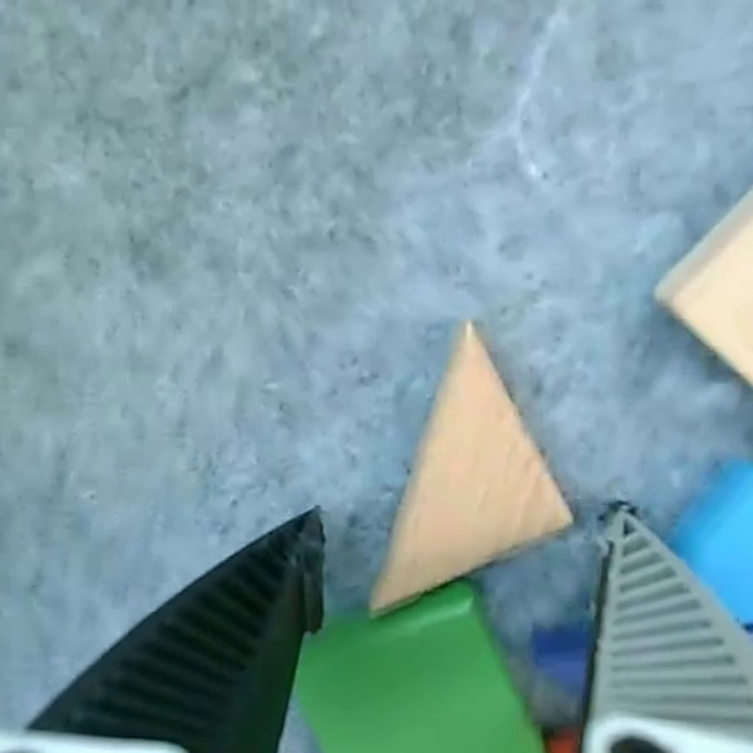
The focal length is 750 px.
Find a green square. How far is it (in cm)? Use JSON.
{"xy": [409, 692], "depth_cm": 12.4}
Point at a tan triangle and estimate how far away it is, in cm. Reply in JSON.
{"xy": [476, 472], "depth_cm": 11.3}
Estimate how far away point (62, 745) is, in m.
0.073
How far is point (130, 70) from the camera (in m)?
0.101
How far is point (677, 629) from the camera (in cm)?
9.0
